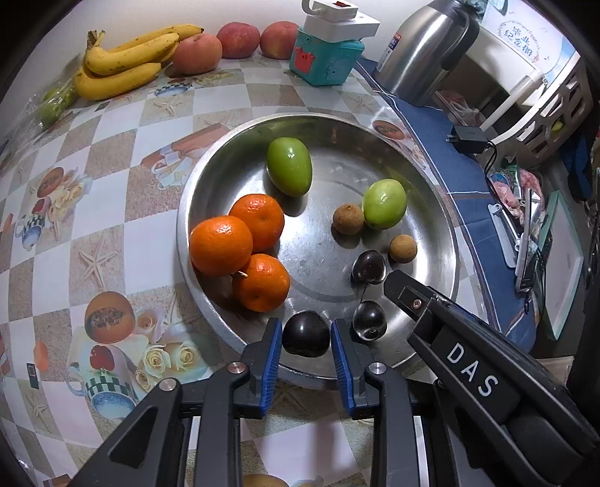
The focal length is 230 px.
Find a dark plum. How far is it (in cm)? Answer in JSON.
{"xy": [306, 333], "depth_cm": 11.1}
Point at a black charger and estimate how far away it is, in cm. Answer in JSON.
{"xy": [468, 138], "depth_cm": 28.0}
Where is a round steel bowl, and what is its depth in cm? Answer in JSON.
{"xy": [181, 224], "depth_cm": 12.7}
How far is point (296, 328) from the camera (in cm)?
11.2
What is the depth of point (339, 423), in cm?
14.2
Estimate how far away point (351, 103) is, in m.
0.260
